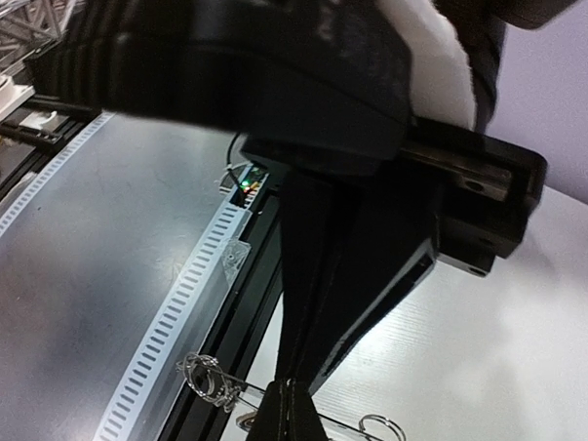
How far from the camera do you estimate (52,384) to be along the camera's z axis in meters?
0.289

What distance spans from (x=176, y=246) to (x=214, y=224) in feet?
0.199

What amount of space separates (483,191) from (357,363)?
310 mm

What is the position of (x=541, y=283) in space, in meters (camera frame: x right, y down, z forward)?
(0.391, 0.097, 0.421)

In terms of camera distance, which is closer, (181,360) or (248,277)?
(181,360)

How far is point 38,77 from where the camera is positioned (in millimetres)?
1809

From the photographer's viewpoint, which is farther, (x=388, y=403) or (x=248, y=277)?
(x=248, y=277)

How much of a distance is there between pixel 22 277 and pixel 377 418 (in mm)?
503

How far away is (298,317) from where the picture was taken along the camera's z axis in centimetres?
10.1

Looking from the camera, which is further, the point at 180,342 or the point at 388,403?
the point at 180,342

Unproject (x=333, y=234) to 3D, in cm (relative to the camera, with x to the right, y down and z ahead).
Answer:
(1.2, 0.4, 9.9)

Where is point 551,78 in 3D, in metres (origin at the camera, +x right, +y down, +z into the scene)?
(0.494, -0.273, 0.469)

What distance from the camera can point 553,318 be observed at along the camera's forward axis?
384mm

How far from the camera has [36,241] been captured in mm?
407

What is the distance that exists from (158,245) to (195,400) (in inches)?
8.28

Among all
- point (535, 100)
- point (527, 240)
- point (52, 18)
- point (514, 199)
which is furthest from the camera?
point (52, 18)

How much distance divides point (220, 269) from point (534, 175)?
37.8cm

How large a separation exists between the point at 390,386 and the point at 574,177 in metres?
0.663

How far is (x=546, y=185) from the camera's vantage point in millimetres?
624

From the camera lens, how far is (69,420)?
0.882ft

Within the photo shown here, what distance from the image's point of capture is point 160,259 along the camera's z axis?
0.411 m

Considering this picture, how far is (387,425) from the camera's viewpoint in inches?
11.87

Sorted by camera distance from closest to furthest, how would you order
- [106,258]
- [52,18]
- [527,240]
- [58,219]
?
[106,258], [58,219], [527,240], [52,18]
